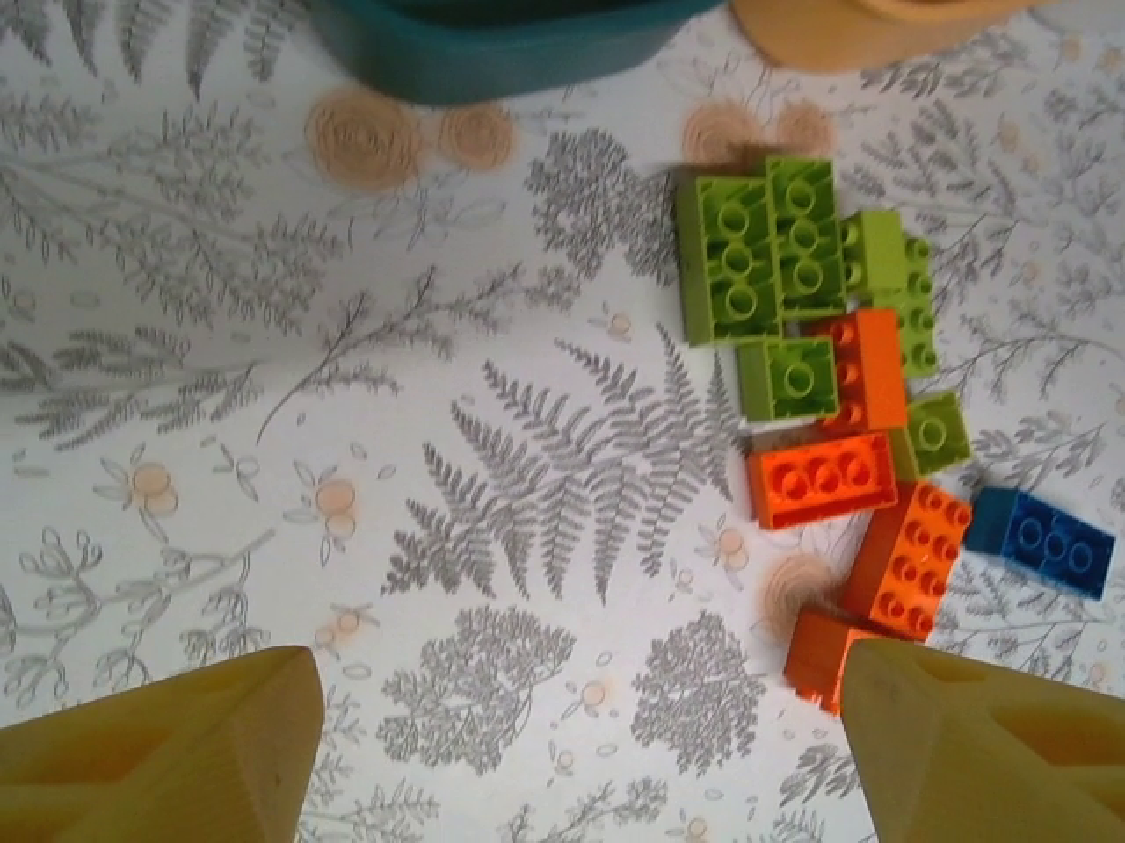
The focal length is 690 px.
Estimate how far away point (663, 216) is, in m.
0.280
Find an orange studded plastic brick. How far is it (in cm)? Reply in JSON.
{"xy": [865, 334], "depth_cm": 26.8}
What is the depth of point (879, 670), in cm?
8.3
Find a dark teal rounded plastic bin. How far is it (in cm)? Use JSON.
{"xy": [424, 51], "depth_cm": 19.5}
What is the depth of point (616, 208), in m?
0.274
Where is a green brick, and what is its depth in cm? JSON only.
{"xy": [786, 376], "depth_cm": 26.7}
